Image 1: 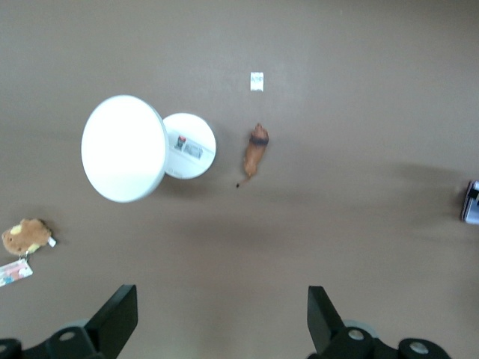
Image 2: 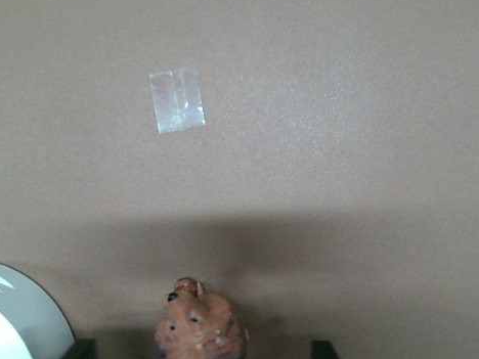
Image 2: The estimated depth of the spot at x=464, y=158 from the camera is 0.198 m.
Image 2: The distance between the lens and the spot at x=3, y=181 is 0.205 m.
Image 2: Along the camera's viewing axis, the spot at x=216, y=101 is 0.202 m out.
